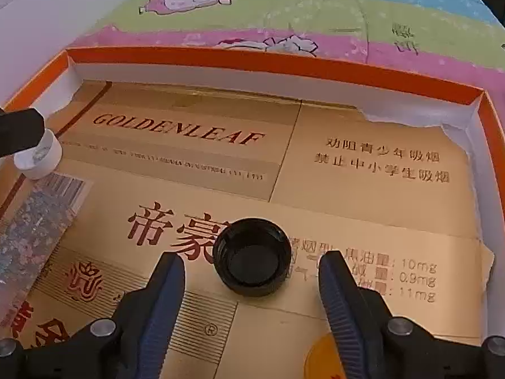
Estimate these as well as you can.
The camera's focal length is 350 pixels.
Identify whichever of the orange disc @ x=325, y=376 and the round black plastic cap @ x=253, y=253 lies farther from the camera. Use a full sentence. In terms of distance to the camera, between the orange disc @ x=325, y=376 and the round black plastic cap @ x=253, y=253 the larger belongs to the round black plastic cap.
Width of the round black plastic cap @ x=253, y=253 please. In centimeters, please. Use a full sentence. Edge to edge, the round black plastic cap @ x=253, y=253 spans 3.0 cm.
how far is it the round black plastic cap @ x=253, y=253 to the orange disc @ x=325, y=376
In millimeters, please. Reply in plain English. Straight-line distance, the round black plastic cap @ x=253, y=253 to the orange disc @ x=325, y=376: 56 mm.
